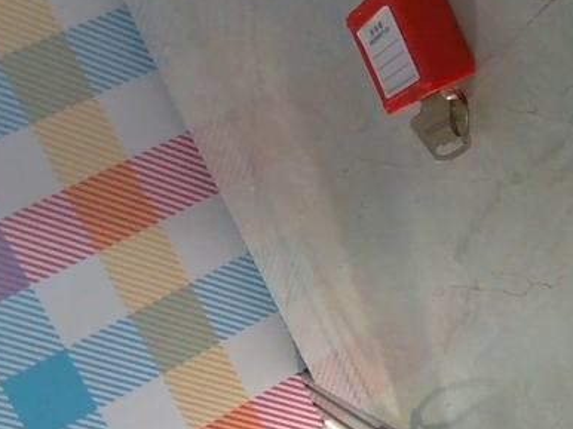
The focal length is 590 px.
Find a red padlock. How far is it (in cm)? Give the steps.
Position in the image: (408, 36)
Opposite edges: (364, 59), (456, 19)
Apparent span = √((456 - 364)² + (59 - 19)²) = 100 px
Physical span ≈ 3.9 cm
Depth = focal length · physical span / apparent span = 590 · 3.9 / 100 = 23.0 cm
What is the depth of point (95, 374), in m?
0.72
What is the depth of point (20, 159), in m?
0.70
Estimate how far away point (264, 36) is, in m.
0.37
